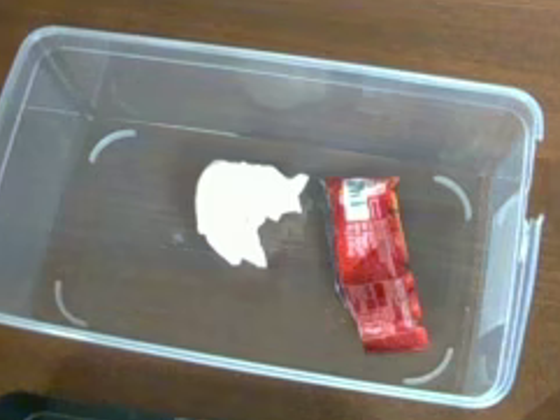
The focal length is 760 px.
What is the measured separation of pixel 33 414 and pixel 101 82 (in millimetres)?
225

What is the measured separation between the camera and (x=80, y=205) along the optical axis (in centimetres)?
54.1

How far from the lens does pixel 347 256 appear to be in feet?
1.641

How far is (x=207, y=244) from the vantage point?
524 mm

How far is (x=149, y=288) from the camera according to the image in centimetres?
51.7

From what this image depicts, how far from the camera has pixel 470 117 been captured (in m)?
0.464

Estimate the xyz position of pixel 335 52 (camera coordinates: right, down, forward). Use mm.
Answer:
(42, -116, 575)

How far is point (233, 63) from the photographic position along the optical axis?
46.8 centimetres

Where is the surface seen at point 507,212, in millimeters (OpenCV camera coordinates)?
(136, 2, 451)

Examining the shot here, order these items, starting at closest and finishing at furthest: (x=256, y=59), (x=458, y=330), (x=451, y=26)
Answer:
(x=256, y=59)
(x=458, y=330)
(x=451, y=26)

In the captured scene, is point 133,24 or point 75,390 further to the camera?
point 133,24

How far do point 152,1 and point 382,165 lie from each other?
0.226 meters

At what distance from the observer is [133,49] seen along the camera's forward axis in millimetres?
476

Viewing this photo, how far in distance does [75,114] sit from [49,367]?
0.178 metres

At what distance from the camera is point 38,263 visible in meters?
0.519

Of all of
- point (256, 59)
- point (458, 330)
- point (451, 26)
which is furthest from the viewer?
point (451, 26)

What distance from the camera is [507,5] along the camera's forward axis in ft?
1.895

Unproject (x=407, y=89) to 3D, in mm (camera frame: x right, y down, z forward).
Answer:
(76, -71, 454)

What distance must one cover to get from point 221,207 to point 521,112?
0.644 feet

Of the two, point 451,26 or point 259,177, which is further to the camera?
point 451,26

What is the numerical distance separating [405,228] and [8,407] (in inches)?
11.20

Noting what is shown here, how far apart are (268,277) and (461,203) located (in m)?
0.142
